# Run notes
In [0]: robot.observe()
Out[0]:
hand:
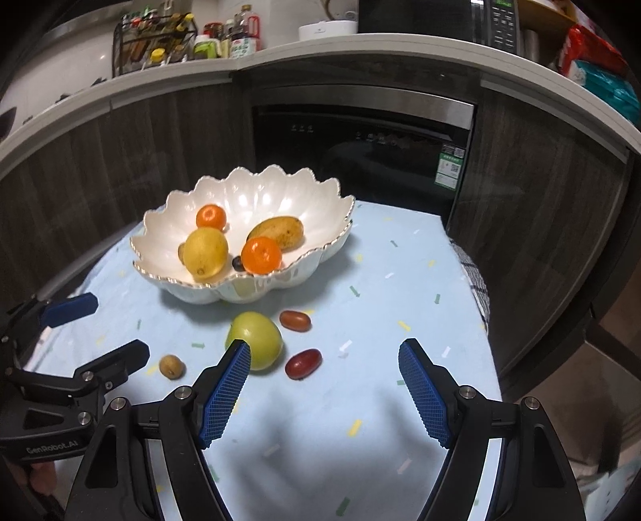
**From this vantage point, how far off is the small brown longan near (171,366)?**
17.4cm

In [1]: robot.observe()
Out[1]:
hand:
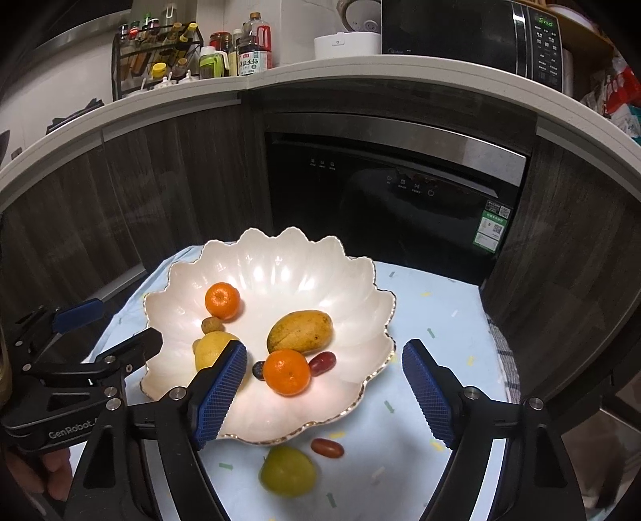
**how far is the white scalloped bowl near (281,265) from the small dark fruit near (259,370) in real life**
15.6cm

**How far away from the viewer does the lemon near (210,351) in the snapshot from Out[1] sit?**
20.5cm

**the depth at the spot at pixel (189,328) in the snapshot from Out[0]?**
22.5cm

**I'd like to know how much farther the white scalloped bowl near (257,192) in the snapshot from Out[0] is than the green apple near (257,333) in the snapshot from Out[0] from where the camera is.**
20.2cm

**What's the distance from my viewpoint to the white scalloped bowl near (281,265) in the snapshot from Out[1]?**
34.3cm

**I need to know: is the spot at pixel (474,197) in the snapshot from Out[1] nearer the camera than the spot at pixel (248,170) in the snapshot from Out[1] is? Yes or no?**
yes

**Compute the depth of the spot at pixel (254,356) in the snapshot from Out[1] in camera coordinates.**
26.3cm

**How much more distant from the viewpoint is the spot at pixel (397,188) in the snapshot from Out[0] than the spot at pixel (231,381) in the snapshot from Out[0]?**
39.3cm

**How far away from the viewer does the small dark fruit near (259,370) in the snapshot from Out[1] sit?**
23.6cm

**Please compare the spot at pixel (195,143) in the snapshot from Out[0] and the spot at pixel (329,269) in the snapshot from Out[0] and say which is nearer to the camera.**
the spot at pixel (329,269) in the snapshot from Out[0]

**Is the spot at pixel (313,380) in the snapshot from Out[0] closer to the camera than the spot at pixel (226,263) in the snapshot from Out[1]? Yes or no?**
yes

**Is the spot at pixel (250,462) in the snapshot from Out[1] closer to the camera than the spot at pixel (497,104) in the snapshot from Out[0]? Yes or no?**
yes

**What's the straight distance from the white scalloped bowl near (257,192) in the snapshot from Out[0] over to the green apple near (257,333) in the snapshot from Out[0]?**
27.7cm

